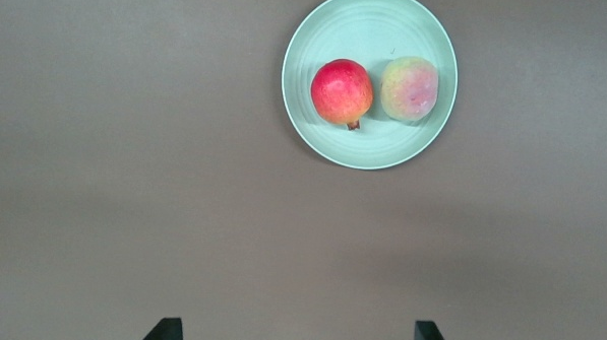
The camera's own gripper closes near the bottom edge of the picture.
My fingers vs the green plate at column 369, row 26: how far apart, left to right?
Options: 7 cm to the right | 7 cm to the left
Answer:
7 cm to the right
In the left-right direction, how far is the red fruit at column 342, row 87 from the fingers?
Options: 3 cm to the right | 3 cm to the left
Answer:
3 cm to the right
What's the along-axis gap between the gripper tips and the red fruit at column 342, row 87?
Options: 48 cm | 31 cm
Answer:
31 cm
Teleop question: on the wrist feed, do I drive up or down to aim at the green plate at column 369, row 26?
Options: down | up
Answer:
up
